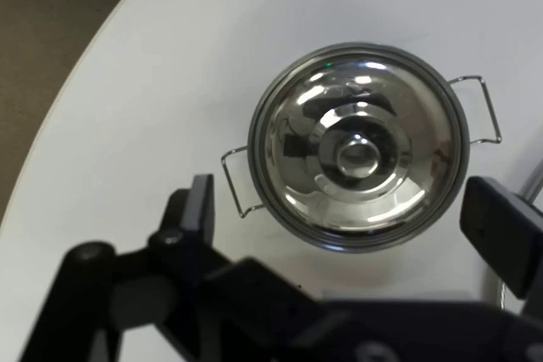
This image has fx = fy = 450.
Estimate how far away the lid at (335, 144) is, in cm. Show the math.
Physical size ≈ 9.6 cm
Edge pixels: (249, 135), (466, 159)
Size in the image = √((466 − 249)² + (159 − 135)²) = 218 px
Depth = focal length × physical size ÷ size in the image = 450 × 9.6 ÷ 218 = 19.8 cm
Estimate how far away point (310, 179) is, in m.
0.213
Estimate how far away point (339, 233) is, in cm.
21.7
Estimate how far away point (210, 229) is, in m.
0.135
